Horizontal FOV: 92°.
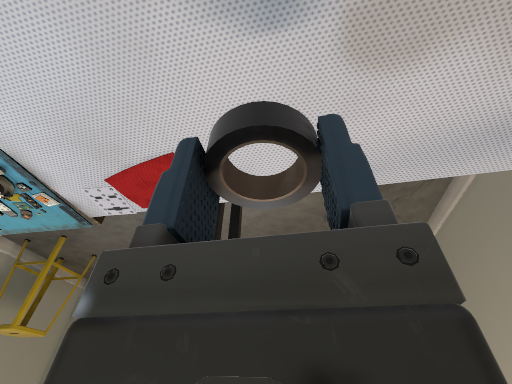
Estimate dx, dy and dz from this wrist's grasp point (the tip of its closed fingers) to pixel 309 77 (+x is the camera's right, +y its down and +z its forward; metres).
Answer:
(0.038, -0.069, 0.061)

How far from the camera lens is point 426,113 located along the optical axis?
0.698 ft

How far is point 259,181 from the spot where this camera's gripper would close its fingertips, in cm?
2.0

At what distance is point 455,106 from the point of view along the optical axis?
20.7cm

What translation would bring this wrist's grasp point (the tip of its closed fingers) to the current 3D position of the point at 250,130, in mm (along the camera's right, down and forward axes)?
(-6, -6, -28)

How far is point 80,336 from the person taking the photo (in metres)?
0.061

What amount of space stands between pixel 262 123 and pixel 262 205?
0.178ft

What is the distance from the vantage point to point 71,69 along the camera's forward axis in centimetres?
19.0

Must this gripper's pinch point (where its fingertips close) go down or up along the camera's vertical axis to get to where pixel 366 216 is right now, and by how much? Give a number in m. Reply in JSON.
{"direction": "down", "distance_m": 0.026}

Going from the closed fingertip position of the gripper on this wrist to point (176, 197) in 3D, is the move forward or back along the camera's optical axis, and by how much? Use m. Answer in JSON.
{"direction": "back", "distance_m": 0.033}

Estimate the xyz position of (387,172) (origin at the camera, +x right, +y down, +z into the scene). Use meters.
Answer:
(0.143, -0.021, 0.269)

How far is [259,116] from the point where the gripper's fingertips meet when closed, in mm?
29

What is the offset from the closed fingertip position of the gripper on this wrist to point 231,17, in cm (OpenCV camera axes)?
(-1.9, -9.5, 3.2)

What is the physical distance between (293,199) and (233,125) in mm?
55

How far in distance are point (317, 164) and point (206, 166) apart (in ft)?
0.172

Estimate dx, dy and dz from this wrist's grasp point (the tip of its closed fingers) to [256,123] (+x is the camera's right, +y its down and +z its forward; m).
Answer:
(-0.003, -0.009, -0.029)

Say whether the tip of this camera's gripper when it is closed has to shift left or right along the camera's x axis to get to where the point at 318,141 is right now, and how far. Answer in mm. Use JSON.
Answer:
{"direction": "right", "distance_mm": 25}

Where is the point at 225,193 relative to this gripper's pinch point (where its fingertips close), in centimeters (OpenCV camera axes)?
(-2.0, 2.0, 0.4)

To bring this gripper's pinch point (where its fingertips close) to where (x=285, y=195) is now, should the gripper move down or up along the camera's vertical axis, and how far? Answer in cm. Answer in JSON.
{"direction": "down", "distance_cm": 2.1}

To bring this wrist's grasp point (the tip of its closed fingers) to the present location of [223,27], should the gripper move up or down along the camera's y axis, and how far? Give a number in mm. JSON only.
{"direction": "up", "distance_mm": 91}
